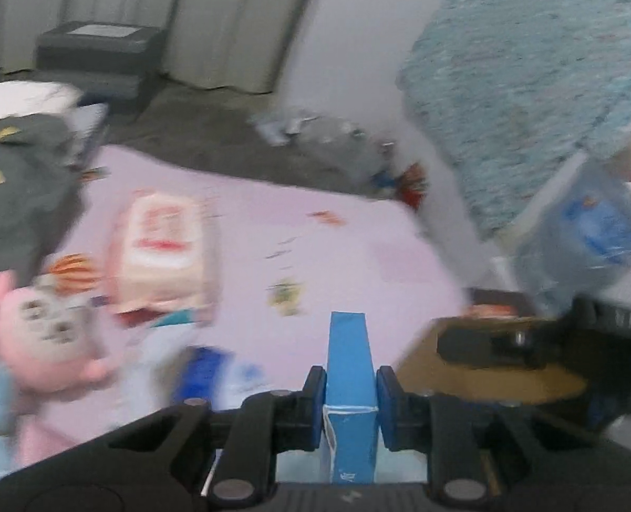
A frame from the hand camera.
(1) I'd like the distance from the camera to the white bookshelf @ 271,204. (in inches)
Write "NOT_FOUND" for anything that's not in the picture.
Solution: NOT_FOUND
(2) depth from camera for the pink plush toy
(in inches)
Write "NOT_FOUND" for anything that's not in the picture.
Solution: 10.0 in
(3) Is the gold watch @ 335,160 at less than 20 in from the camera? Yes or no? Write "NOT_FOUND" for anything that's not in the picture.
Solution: NOT_FOUND
